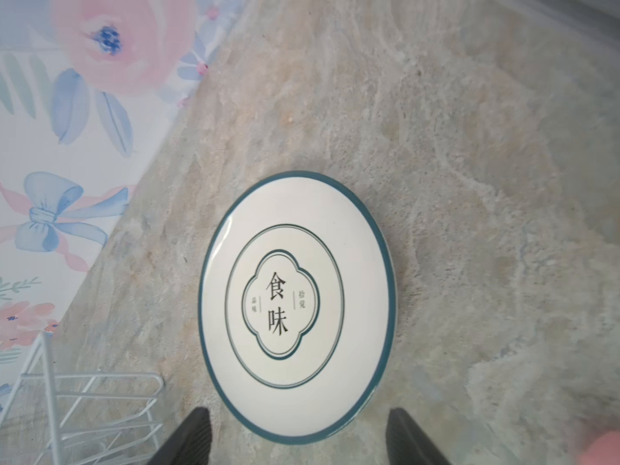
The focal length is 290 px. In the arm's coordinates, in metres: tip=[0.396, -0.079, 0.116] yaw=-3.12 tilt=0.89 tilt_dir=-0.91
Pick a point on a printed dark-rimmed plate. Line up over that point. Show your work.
Printed dark-rimmed plate: pixel (295, 304)
Spot straight below the gripper: (394, 377)
Offset right in the image ≈ -0.072 m
Offset up in the image ≈ 0.044 m
Image right, in the arm's axes = (cos(yaw), sin(yaw)) = (cos(-3.12), sin(-3.12)) = (-1.000, -0.022)
Image up, in the arm's axes = (-sin(yaw), cos(yaw)) = (0.022, -1.000)
Move = offset right × image right + offset up × image up = -0.072 × (-1.000, -0.022) + 0.044 × (0.022, -1.000) = (0.073, -0.042) m
Target = tip + move = (0.396, -0.079) + (0.073, -0.042) = (0.469, -0.121) m
Length of the move = √(0.073² + (-0.042)²) = 0.084 m
Lined up before the move (within 0.02 m)? 0.084 ≥ 0.02, so no
